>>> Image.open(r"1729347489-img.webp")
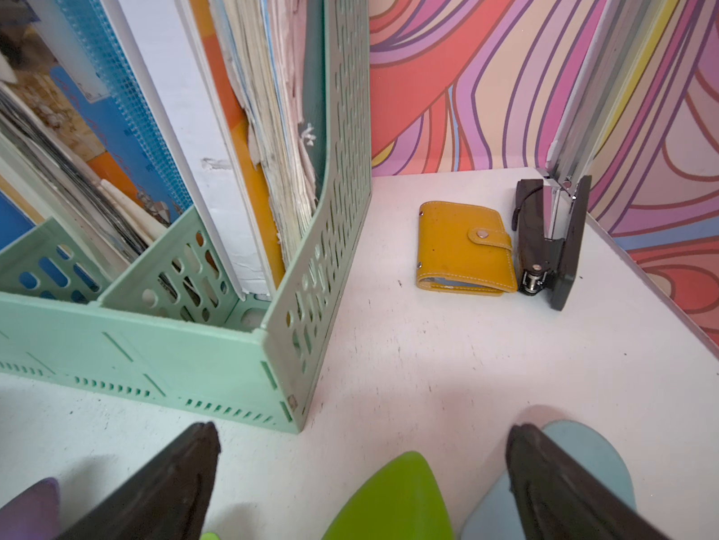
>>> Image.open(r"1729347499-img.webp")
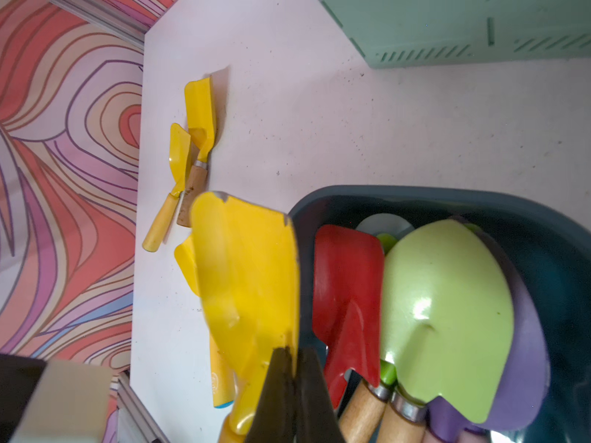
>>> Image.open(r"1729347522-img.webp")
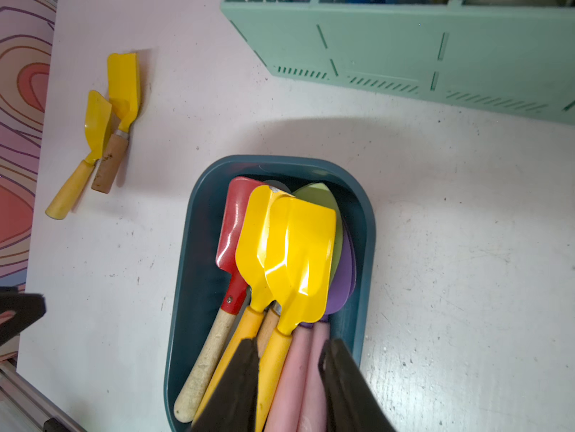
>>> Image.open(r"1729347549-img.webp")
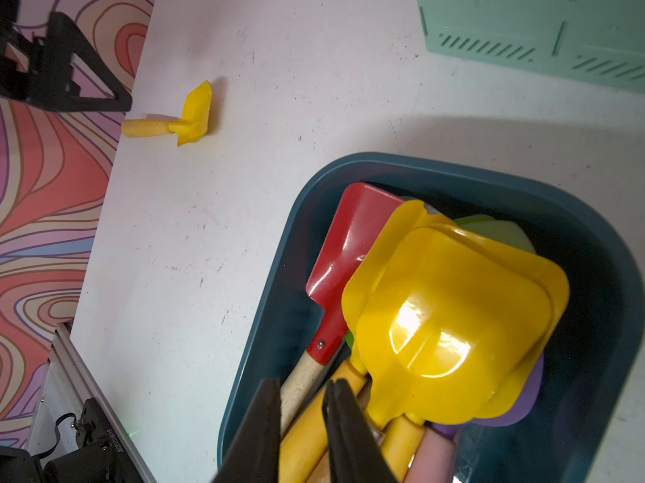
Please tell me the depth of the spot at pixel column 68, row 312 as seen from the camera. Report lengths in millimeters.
535
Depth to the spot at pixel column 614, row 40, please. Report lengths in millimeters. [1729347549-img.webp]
139
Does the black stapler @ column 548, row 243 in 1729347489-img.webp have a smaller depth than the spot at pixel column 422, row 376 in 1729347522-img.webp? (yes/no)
No.
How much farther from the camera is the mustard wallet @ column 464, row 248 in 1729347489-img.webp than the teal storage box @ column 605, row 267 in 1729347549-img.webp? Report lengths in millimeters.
168
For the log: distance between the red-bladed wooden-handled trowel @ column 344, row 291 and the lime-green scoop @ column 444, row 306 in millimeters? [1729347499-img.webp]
64
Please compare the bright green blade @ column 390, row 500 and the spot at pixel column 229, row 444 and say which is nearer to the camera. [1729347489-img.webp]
bright green blade @ column 390, row 500
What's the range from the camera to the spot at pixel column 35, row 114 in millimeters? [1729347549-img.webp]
432
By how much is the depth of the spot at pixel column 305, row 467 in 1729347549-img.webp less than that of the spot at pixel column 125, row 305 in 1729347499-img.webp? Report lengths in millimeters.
429
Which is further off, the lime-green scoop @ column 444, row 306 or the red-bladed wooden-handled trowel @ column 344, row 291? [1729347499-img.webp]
red-bladed wooden-handled trowel
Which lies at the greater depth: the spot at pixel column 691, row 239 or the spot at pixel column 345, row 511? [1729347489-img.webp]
spot at pixel column 691, row 239
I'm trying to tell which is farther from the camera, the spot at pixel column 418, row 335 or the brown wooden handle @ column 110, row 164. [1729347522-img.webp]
brown wooden handle @ column 110, row 164
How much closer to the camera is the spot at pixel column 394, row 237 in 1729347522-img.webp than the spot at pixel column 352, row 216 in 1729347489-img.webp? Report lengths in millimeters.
67
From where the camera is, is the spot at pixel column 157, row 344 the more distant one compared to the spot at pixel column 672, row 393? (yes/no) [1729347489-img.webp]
No.
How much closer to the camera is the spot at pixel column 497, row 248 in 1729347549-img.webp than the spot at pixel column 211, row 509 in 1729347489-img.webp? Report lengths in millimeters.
29
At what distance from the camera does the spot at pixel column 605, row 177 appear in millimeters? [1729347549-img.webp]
160
